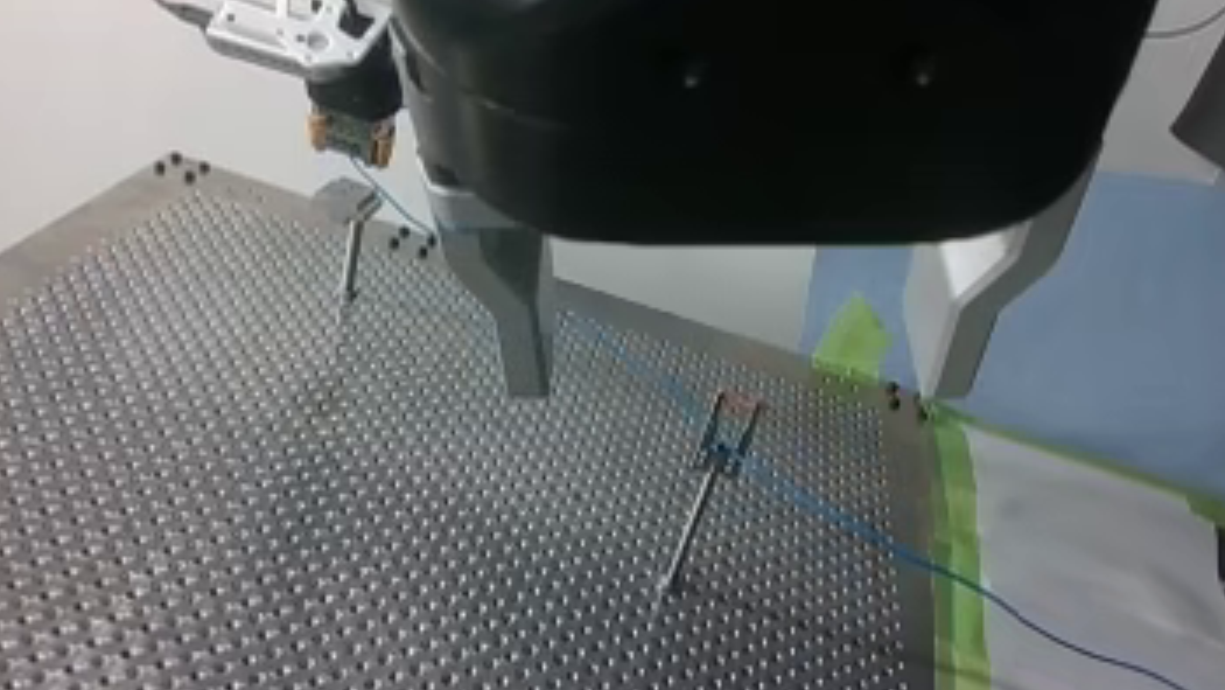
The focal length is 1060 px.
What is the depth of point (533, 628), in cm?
68.5
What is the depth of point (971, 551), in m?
0.890
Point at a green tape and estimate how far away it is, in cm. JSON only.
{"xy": [855, 345], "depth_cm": 110.8}
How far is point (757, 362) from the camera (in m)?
1.062
